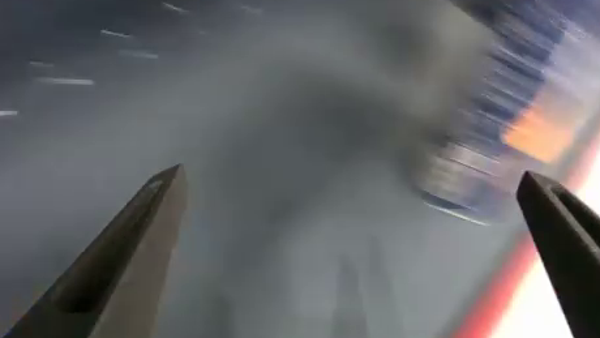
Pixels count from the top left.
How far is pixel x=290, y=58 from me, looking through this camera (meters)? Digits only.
0.401
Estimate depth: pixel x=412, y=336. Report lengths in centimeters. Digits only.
24.1
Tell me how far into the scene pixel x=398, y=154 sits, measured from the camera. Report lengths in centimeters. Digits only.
33.5
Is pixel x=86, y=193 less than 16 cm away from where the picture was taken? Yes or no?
no
